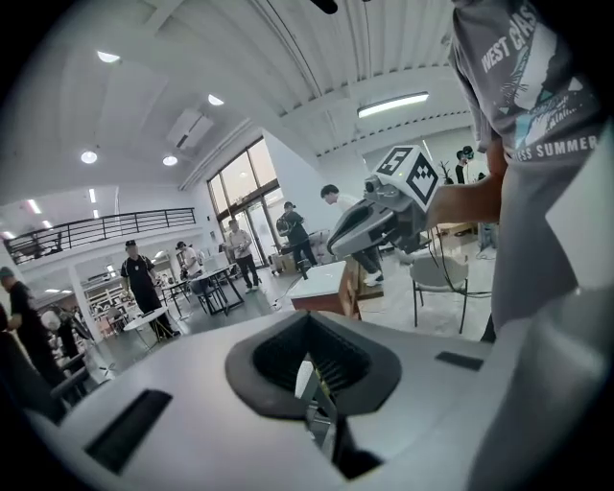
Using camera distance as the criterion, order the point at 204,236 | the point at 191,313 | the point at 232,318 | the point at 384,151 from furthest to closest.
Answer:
the point at 204,236
the point at 384,151
the point at 191,313
the point at 232,318

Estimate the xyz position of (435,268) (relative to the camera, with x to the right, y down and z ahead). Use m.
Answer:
(0.906, 0.176, 0.819)

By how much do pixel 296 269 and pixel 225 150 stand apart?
4887 mm

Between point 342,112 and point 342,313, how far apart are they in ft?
9.480

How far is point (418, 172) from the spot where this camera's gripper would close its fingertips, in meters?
0.210

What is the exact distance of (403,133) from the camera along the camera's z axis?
268.6 centimetres

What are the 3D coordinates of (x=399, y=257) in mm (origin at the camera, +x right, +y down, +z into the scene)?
(1884, 292, 2639)

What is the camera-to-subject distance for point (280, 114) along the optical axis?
1651mm

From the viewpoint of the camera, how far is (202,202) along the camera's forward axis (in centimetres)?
540.3

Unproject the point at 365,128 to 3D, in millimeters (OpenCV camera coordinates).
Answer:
(1303, -2555, 2613)

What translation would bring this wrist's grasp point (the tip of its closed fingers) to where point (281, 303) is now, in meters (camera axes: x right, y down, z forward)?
(-0.390, 0.870, 1.986)

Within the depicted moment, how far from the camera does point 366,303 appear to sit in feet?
5.817

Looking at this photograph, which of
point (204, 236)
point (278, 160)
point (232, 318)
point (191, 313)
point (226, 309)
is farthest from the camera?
point (204, 236)

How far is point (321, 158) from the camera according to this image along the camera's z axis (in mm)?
3467

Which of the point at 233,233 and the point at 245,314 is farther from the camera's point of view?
the point at 233,233

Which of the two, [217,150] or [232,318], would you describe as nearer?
[232,318]

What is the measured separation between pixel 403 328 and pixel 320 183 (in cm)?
350.4

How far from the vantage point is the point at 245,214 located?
5.007 meters

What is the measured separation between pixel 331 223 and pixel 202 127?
510.0cm

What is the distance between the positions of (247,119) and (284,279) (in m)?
4.712

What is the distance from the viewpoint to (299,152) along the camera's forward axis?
2.535 m

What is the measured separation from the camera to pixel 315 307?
100.9 cm

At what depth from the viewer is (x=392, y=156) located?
19.2 centimetres

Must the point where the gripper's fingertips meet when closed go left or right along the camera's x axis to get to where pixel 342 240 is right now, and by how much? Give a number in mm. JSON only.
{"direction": "right", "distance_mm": 46}

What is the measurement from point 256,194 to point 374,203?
5.068 m

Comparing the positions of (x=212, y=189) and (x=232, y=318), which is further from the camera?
(x=212, y=189)

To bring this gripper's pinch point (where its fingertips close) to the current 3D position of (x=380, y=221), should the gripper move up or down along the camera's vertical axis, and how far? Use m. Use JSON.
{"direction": "up", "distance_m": 0.085}
